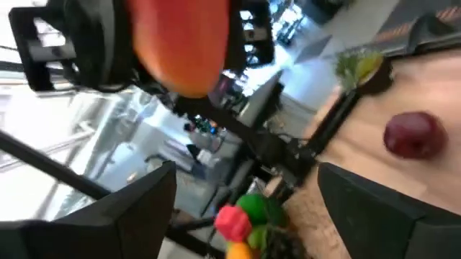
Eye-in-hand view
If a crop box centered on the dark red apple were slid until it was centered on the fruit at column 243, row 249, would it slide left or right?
left
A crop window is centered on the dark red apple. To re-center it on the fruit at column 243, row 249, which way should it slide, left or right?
left
